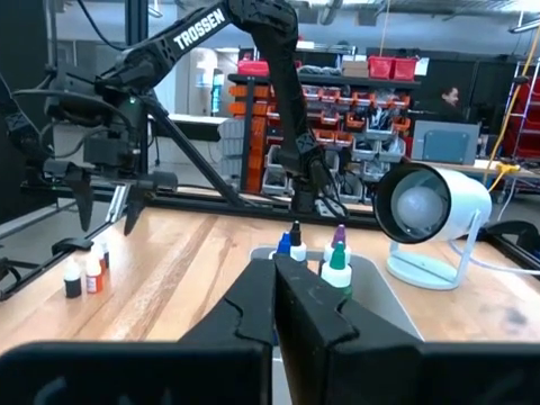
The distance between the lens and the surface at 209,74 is 427cm.
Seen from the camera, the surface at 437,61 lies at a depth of 397cm.
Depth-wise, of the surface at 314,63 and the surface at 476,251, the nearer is the surface at 476,251.
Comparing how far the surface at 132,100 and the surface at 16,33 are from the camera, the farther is the surface at 16,33.
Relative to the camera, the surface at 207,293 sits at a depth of 47cm.
